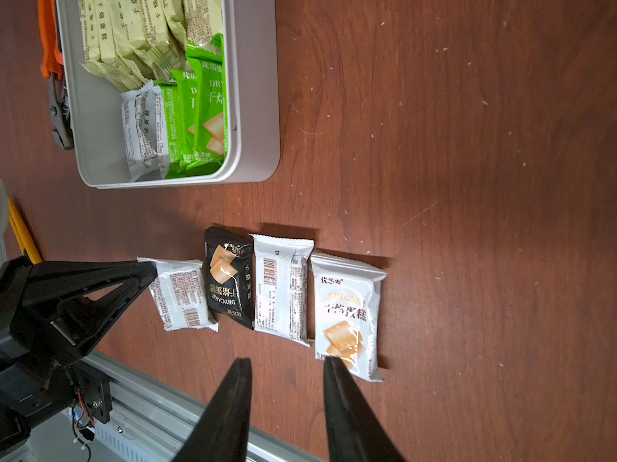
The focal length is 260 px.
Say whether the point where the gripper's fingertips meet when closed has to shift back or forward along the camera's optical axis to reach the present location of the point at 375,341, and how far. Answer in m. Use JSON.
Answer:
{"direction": "forward", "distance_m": 0.081}

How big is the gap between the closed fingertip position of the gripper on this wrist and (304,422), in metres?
0.174

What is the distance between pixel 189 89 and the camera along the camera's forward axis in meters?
0.188

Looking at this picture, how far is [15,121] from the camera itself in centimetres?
39.6

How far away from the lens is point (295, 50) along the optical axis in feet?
0.618

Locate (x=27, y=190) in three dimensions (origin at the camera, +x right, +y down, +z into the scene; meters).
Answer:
(-0.476, -0.064, 0.407)

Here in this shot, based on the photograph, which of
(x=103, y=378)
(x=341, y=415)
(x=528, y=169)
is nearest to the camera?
(x=341, y=415)

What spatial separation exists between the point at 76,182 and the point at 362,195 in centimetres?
38.6

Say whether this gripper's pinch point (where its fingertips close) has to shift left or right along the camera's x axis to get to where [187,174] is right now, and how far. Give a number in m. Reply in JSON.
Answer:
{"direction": "left", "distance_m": 0.087}

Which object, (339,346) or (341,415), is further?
(339,346)

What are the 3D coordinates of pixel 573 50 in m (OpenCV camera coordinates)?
(0.129, -0.082, 0.135)

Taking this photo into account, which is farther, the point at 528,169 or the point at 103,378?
the point at 103,378

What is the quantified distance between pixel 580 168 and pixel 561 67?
0.157 ft

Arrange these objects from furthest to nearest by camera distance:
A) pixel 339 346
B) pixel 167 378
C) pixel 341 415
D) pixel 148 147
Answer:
1. pixel 167 378
2. pixel 148 147
3. pixel 339 346
4. pixel 341 415

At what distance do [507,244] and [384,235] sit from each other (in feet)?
0.220

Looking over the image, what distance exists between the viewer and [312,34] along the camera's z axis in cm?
18.2

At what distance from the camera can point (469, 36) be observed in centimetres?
15.0

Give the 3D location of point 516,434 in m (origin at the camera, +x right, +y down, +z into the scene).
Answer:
(0.126, 0.116, 0.168)

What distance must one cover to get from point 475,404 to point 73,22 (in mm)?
439

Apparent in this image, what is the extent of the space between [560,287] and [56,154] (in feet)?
1.824

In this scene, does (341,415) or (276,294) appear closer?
(341,415)

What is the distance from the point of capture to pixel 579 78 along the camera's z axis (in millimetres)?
136

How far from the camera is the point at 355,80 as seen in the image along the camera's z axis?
175 millimetres

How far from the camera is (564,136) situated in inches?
5.53

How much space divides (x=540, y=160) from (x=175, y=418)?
41.4 cm

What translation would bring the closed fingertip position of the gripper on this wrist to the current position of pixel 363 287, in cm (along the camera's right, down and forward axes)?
(4.1, -1.5, 7.9)

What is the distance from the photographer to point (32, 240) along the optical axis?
41.9 centimetres
